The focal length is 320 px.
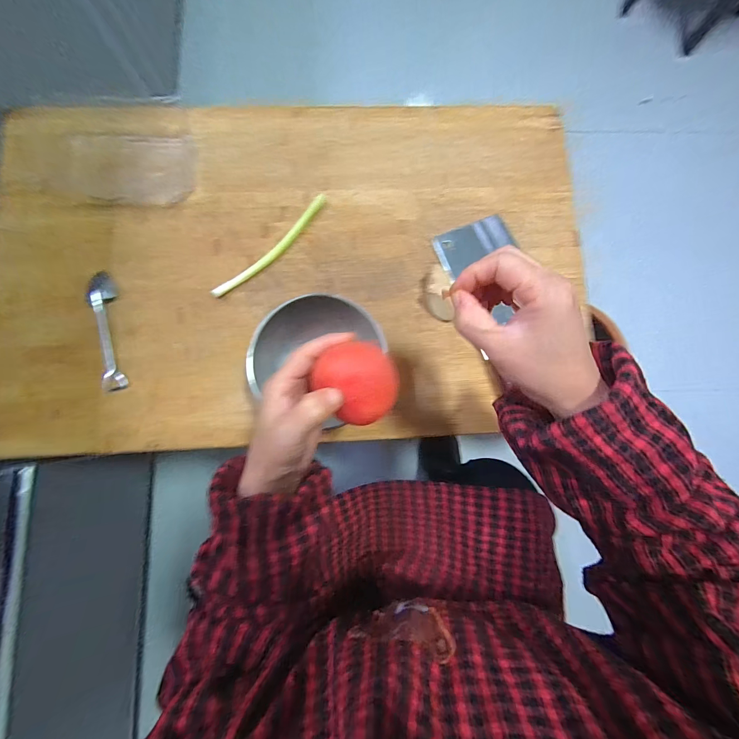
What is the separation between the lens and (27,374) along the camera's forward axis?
15.04 inches

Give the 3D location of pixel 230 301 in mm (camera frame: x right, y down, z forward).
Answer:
(-175, -85, 404)

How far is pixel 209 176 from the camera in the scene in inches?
16.76

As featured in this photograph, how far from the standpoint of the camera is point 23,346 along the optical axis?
38.2 centimetres

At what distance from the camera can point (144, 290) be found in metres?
0.400

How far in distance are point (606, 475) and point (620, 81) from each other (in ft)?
5.918

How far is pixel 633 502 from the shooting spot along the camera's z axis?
0.221 meters

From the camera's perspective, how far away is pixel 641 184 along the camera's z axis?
3.463 feet

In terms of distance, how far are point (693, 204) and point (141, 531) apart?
5.611 feet

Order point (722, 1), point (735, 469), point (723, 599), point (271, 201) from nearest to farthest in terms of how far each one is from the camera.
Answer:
point (723, 599) < point (271, 201) < point (735, 469) < point (722, 1)

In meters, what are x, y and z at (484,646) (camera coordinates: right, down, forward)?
(0.079, 0.192, 0.223)

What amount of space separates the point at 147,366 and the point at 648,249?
4.750 ft

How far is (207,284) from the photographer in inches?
16.08

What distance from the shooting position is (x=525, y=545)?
1.151 ft

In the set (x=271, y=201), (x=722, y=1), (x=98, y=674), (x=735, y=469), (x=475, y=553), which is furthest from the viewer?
(x=722, y=1)

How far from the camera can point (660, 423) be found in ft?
0.667

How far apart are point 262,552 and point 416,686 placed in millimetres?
133

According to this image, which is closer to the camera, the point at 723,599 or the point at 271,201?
the point at 723,599

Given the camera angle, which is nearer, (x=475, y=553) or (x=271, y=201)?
(x=475, y=553)

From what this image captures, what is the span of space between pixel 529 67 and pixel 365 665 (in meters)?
1.984

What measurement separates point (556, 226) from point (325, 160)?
1.076 feet

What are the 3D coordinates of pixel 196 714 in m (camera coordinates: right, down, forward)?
(-0.116, 0.231, 0.216)
